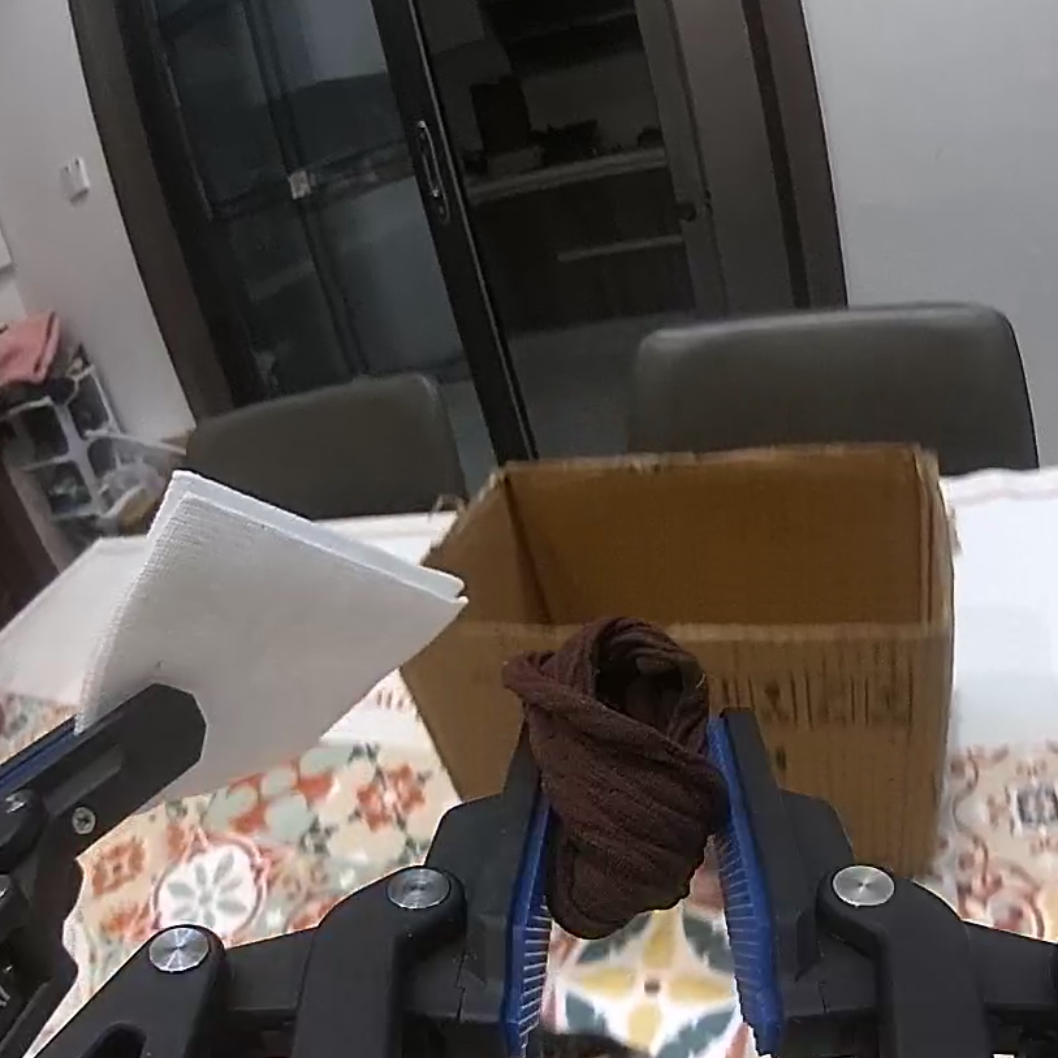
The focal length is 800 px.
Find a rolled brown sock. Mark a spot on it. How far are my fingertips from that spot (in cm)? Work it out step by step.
Where the fingertips would meet: at (642, 745), depth ≈ 12.9 cm
Rolled brown sock: at (625, 774), depth ≈ 10.4 cm
Ahead = object depth − fingertip depth = 10.4 − 12.9 = -2.5 cm
Right of the fingertips ≈ -0.3 cm
Down from the fingertips ≈ -0.3 cm
Total distance = √(ahead² + right² + down²) = √((-2.5)² + (-0.3)² + (-0.3)²) = 2.5 cm
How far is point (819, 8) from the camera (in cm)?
109.7
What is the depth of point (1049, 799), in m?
0.35
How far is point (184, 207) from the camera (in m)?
1.61
